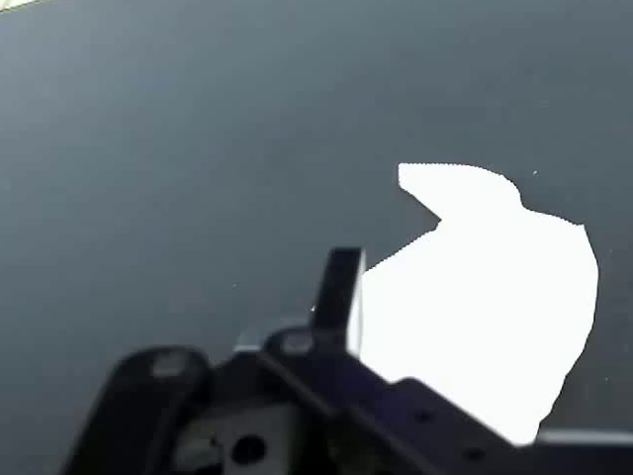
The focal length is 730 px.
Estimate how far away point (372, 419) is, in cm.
9.0
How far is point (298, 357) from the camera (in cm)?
11.2
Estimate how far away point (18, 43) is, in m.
0.51
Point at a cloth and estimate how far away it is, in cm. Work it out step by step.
Position in the image: (483, 302)
Opposite edges: (395, 253), (584, 346)
Size in pixels = sqrt((584 - 395)^2 + (346 - 253)^2) = 211 px
True size ≈ 16.7 cm
Depth = focal length * true size / size in pixels = 730 * 16.7 / 211 = 57.8 cm
